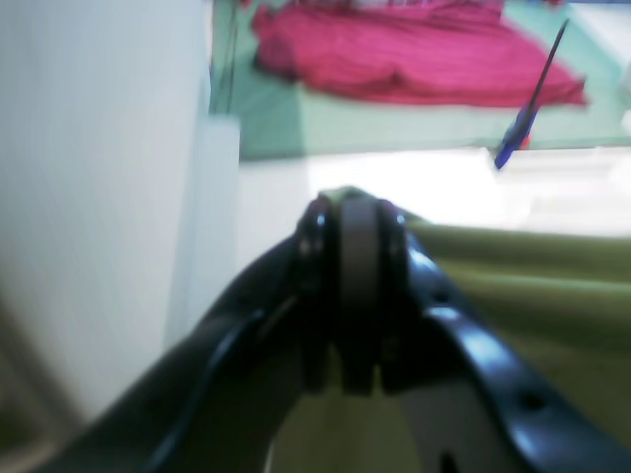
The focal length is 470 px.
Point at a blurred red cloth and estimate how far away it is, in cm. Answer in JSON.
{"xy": [407, 51], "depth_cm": 98.6}
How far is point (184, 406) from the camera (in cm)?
6.1
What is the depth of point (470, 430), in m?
0.07
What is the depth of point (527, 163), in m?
0.79
